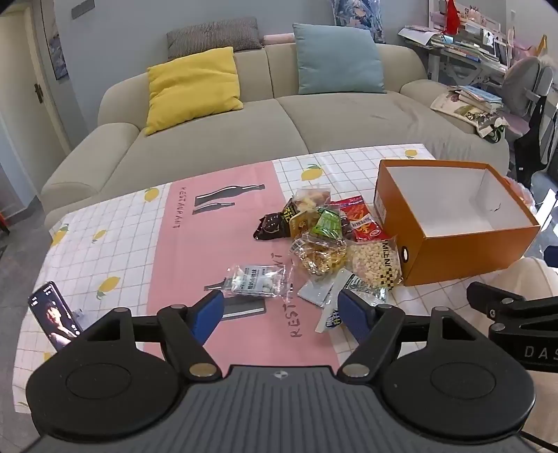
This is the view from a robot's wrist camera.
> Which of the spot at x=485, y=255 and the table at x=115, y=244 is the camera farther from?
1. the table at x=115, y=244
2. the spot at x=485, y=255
1
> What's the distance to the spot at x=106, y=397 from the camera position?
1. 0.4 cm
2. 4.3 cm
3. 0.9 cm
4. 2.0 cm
2
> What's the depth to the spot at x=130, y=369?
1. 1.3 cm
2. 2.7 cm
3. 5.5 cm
3
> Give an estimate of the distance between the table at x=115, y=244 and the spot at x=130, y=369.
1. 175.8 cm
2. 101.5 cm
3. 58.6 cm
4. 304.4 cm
3
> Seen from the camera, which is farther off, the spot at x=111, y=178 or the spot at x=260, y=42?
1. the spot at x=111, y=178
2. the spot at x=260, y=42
2
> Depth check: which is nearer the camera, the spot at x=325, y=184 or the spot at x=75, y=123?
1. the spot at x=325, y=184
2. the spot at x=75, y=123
1
